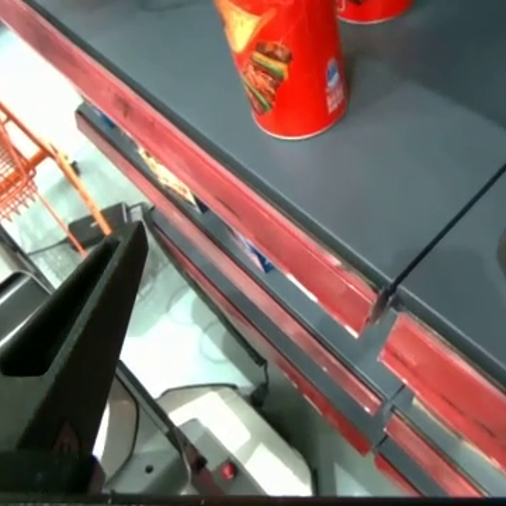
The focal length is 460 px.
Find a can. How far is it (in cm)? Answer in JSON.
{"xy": [281, 33], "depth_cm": 22.8}
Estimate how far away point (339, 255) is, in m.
0.269
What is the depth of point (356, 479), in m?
1.061
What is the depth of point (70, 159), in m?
1.739
